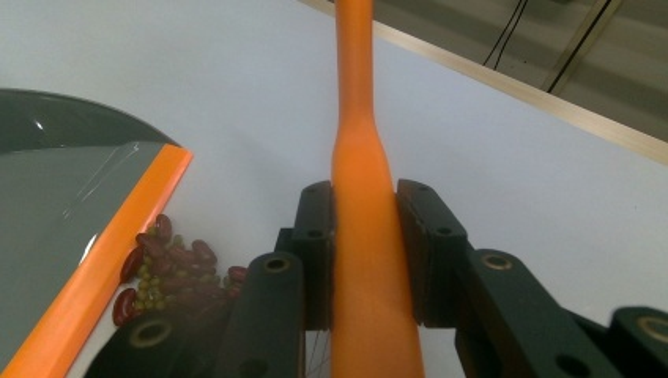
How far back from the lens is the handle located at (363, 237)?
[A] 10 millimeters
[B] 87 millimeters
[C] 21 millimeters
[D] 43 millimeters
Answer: B
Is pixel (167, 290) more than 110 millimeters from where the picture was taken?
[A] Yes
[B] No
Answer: A
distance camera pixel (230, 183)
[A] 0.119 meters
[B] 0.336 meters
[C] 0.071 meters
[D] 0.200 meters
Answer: D
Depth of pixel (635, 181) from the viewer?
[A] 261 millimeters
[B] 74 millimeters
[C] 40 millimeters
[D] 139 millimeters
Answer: A
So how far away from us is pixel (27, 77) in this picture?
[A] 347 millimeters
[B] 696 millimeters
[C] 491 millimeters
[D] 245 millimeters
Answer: D
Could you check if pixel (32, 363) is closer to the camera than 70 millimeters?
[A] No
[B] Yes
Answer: A
